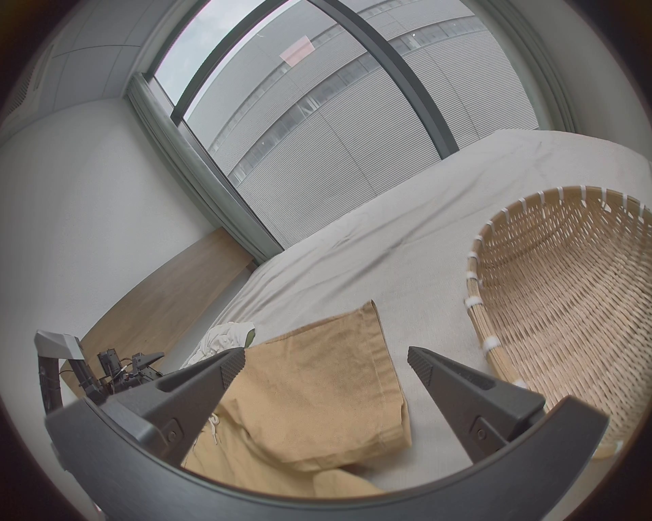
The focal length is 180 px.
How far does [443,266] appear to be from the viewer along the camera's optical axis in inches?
10.28

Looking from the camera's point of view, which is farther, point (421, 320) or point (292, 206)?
point (292, 206)

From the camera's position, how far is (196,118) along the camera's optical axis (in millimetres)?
1013

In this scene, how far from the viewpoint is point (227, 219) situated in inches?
49.01

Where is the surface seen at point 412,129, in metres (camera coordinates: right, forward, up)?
(0.529, 0.839, 0.790)

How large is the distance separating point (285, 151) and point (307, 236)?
620 mm

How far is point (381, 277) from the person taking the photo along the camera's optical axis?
349 millimetres

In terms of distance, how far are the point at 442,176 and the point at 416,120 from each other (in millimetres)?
575

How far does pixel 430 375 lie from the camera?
68 mm

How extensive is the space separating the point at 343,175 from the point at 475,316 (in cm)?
113.8

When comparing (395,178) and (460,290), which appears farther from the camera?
(395,178)

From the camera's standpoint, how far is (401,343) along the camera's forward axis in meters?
0.208

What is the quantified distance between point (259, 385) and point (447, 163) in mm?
1058

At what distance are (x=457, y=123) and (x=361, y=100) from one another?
0.573 m

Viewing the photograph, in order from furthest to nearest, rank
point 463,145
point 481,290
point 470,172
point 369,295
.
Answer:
point 463,145 → point 470,172 → point 369,295 → point 481,290

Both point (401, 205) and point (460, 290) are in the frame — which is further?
point (401, 205)

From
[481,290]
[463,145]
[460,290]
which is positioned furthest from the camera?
[463,145]

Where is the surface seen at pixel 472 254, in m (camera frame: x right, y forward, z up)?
(0.141, 0.138, 0.006)

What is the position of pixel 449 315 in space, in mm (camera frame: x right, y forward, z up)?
(159, 191, -71)

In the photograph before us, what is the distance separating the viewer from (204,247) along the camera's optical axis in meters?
1.122

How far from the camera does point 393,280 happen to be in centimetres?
31.7

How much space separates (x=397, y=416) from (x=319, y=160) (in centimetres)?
123.0

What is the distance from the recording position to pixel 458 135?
0.704 m
